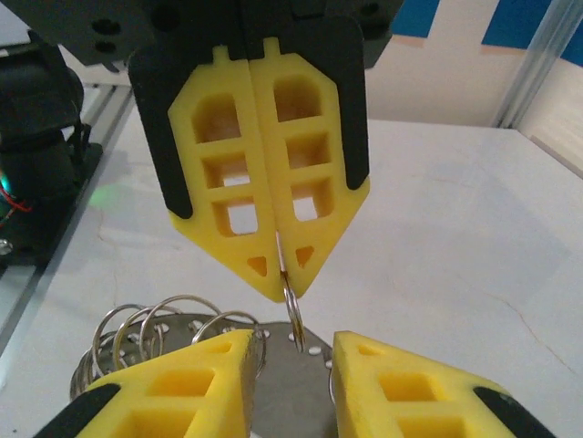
[request] Does the camera see the surface at (x=404, y=265) from a shorter distance than the surface at (x=370, y=216)? Return a boolean.
[reply] true
[request] Please tell me the depth of the surface at (x=201, y=119) as seen from the camera. Use centimetres.
[reply] roughly 8.4 centimetres
[request] Given the surface at (x=320, y=199) and the surface at (x=369, y=353), return the one farther from the camera.
[reply] the surface at (x=320, y=199)
[request] Compute the depth of the surface at (x=310, y=42) in camera coordinates. Use centimetres.
[reply] roughly 7.8 centimetres
